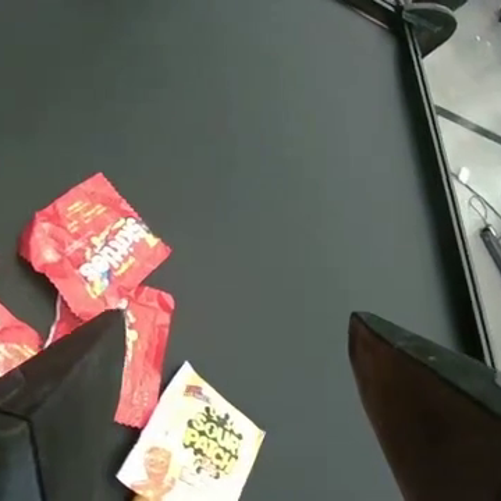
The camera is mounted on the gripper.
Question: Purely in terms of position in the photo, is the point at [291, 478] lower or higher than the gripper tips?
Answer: The point at [291, 478] is lower in the photo.

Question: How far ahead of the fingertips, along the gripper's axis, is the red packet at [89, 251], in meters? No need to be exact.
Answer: 0.16 m ahead.

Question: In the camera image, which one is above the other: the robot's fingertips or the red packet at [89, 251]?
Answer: The red packet at [89, 251] appears above the robot's fingertips in the camera image.

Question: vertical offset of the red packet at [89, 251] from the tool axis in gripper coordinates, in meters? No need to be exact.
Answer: Shift 0.04 m down.

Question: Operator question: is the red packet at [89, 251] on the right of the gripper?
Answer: nope

